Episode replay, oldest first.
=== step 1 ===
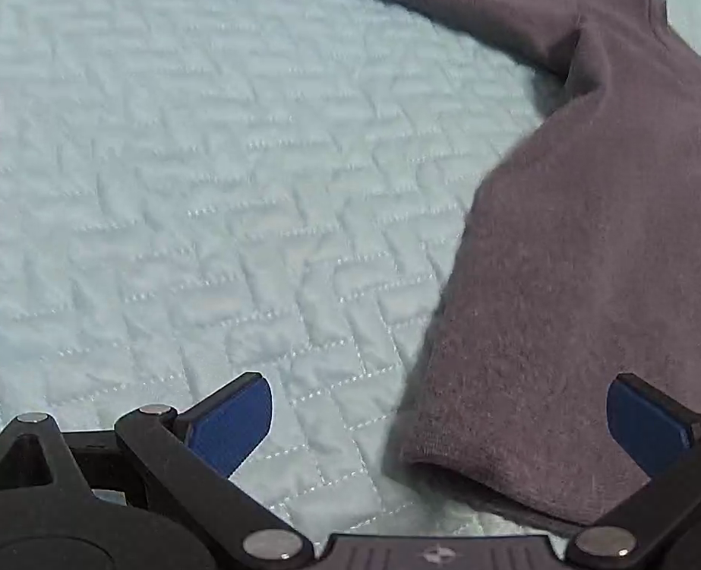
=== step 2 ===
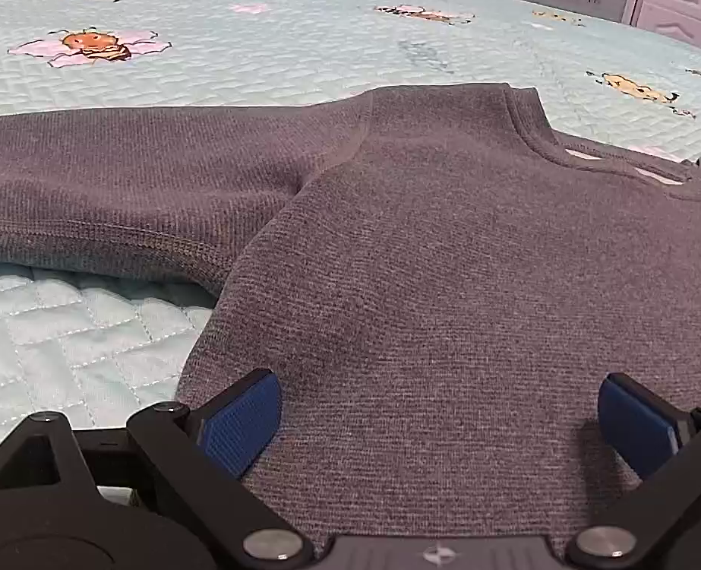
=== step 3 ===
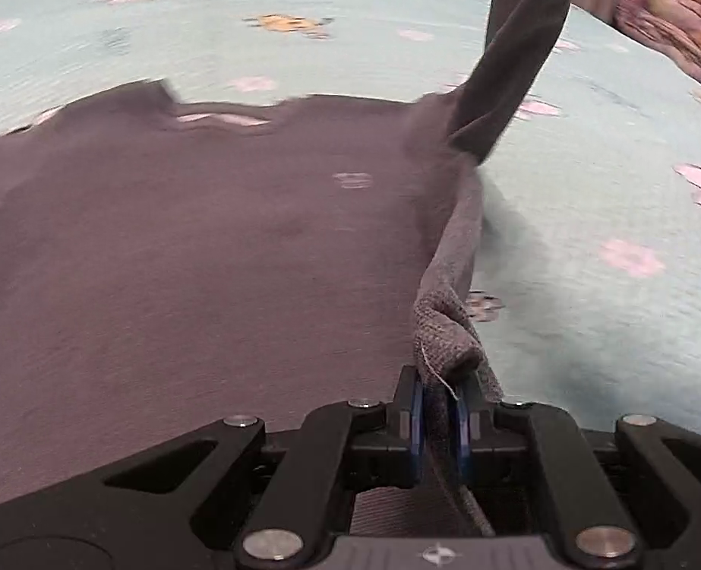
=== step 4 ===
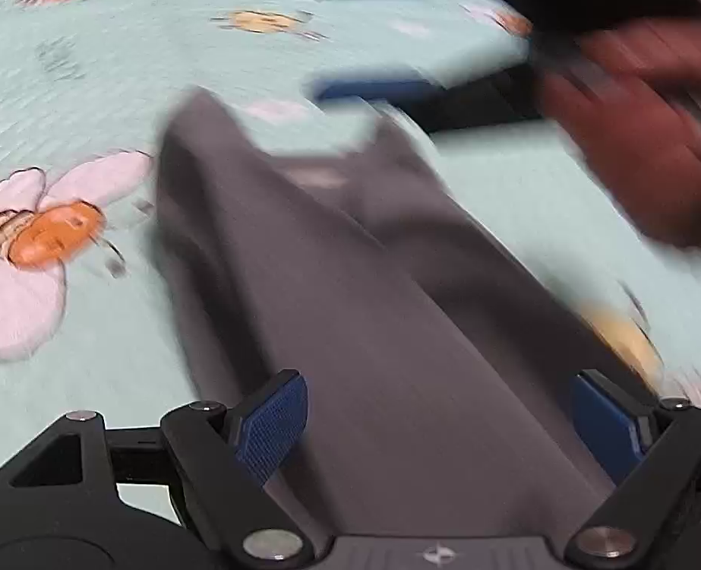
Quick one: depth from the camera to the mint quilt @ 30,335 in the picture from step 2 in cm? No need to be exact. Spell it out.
sixteen centimetres

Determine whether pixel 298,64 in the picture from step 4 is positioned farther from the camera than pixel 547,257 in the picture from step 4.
yes

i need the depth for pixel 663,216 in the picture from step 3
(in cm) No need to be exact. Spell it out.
fifty centimetres

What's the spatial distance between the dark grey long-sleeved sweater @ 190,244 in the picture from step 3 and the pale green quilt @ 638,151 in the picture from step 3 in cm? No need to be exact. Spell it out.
fifty-three centimetres

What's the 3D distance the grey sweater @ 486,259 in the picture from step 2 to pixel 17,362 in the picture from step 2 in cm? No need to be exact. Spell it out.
sixteen centimetres

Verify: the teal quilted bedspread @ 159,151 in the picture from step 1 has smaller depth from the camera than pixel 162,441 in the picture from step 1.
no

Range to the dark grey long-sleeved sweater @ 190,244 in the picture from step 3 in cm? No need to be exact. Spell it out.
thirty-seven centimetres

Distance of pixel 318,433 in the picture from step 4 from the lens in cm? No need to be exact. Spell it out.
eighteen centimetres

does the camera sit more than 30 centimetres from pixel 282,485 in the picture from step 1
no

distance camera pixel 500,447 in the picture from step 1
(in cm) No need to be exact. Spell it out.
eighteen centimetres

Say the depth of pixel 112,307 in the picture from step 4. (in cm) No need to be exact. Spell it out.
twenty-seven centimetres

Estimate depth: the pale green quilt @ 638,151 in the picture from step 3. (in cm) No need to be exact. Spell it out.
sixty-one centimetres

